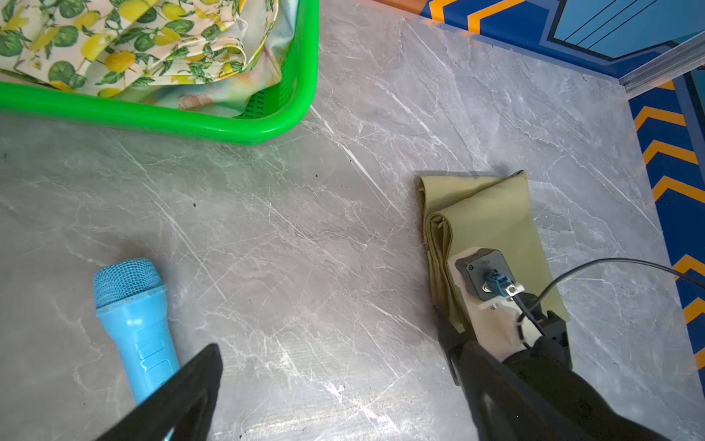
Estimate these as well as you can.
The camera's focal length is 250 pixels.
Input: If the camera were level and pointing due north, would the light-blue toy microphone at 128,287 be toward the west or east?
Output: west
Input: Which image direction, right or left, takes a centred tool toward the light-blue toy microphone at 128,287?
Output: left
